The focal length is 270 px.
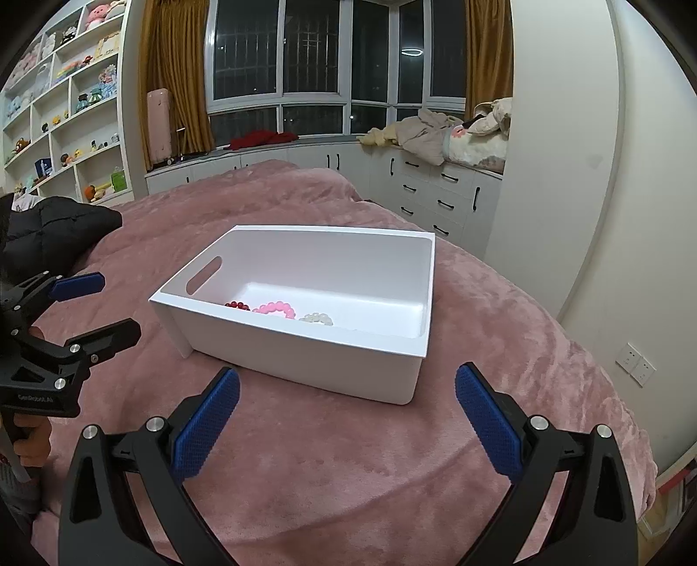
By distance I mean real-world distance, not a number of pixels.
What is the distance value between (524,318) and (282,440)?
0.320 m

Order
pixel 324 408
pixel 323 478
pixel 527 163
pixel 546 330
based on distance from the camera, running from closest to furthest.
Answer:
1. pixel 323 478
2. pixel 324 408
3. pixel 546 330
4. pixel 527 163

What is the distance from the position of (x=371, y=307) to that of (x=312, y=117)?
2462 millimetres

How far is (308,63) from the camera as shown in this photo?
5.904ft

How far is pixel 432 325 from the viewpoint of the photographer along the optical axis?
0.958 feet

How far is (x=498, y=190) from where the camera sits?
108.0cm

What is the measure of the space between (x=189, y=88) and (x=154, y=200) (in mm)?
1259

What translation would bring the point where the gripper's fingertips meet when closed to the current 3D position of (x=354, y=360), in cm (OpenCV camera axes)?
(0.3, 1.6, 6.5)

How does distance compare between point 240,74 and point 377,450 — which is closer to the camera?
point 377,450

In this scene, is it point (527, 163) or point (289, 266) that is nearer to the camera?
point (289, 266)

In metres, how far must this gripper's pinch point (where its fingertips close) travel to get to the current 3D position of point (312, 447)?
0.117

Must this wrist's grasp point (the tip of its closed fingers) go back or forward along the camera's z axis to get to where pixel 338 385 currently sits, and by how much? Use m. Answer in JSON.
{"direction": "forward", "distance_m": 0.099}

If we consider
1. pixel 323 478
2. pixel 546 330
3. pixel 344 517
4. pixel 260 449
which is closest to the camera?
pixel 344 517

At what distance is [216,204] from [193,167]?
124.2 cm

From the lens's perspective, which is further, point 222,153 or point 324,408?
point 222,153

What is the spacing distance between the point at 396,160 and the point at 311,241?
1647 millimetres

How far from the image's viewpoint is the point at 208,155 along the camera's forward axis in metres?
1.609

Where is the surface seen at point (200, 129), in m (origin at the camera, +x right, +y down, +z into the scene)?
(-1.173, -1.259, 1.602)

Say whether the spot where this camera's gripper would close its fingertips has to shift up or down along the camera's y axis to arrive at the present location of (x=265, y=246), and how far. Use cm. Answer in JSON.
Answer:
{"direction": "up", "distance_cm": 9.7}

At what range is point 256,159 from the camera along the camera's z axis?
63.96 inches

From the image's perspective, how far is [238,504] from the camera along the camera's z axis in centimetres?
14.3

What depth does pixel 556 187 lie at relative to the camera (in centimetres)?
57.8

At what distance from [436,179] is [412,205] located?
30.3 centimetres

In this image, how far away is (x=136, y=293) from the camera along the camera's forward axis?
14.20 inches

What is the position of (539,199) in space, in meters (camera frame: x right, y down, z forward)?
(0.600, -0.281, 0.650)

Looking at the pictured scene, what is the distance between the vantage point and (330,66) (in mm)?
1907

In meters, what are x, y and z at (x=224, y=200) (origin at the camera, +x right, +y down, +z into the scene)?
(-0.328, -0.232, 0.625)
